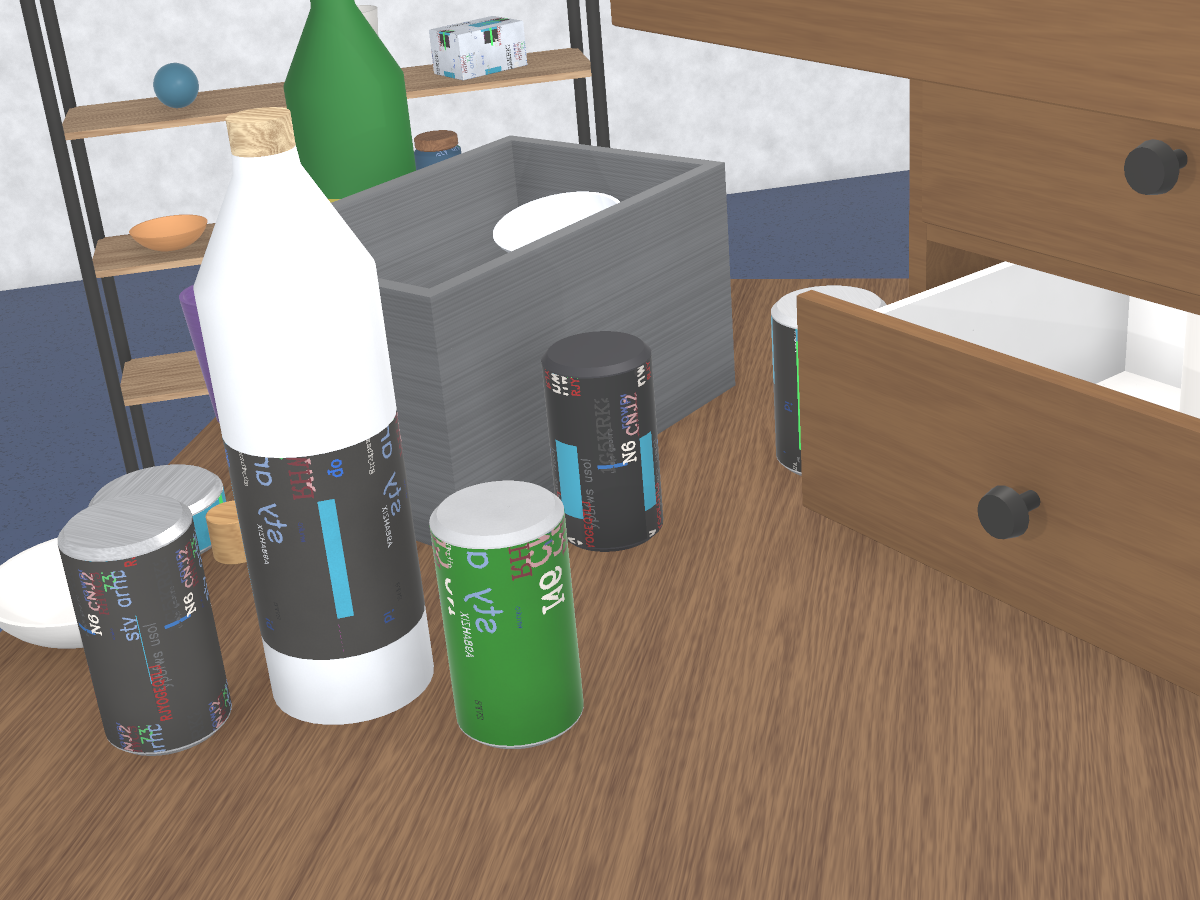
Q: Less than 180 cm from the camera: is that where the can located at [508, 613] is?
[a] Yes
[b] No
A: a
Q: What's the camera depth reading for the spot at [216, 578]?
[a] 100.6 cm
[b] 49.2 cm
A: a
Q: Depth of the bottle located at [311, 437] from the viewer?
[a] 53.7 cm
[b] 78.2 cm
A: b
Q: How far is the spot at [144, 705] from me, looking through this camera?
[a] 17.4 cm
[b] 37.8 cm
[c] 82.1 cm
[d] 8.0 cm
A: c
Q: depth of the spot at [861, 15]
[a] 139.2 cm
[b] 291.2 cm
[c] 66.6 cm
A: c
